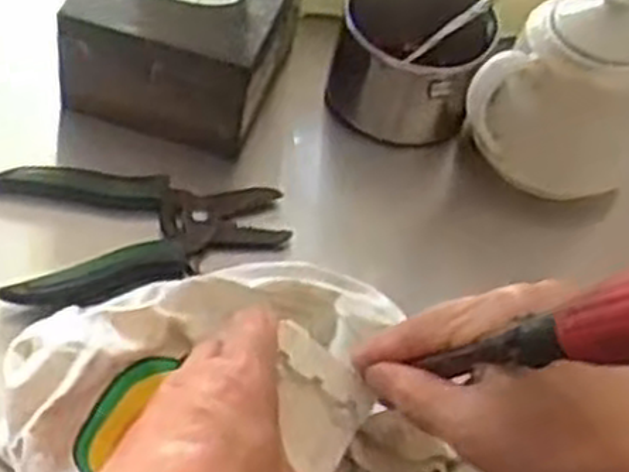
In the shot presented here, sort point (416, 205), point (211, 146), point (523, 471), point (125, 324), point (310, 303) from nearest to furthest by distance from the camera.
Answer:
1. point (523, 471)
2. point (125, 324)
3. point (310, 303)
4. point (211, 146)
5. point (416, 205)

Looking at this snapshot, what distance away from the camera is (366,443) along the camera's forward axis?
50.9 cm

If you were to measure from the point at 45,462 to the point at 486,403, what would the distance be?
7.70 inches

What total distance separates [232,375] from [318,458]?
2.39 inches

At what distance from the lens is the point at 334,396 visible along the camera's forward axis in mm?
464

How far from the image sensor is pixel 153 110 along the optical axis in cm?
62.1

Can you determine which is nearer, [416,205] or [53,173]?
[53,173]

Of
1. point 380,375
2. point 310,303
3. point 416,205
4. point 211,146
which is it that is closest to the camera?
point 380,375

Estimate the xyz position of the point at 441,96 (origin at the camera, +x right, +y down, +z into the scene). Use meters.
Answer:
(0.073, -0.081, 0.640)

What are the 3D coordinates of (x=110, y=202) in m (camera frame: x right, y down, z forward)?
(-0.117, -0.019, 0.605)

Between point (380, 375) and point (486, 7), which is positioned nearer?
point (380, 375)

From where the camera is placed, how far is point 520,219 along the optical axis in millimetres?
691

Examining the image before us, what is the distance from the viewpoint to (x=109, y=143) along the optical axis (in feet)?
2.112

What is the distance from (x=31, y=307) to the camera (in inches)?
21.45

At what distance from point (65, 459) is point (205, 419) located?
0.337 ft

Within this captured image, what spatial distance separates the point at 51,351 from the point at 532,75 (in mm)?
305

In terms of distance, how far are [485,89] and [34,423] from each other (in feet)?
0.978

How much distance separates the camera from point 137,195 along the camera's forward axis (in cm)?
60.2

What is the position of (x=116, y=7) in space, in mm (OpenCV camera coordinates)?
(-114, -131, 603)

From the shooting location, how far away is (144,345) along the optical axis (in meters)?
0.505

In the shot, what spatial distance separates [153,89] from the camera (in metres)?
0.612

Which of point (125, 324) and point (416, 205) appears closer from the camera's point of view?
point (125, 324)

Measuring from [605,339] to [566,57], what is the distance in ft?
0.999
